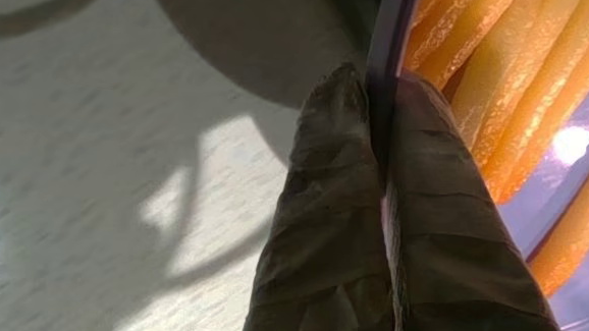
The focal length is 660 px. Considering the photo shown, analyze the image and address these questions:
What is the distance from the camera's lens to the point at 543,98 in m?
0.173

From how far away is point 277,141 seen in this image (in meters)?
0.246

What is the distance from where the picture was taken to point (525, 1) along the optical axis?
16.2cm

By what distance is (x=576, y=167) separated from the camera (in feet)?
0.657

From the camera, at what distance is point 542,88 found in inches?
6.77

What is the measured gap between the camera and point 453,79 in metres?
0.158

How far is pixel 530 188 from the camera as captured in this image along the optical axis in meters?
0.192

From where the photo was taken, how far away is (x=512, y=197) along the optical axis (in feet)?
0.617

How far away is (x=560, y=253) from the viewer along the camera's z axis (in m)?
0.199
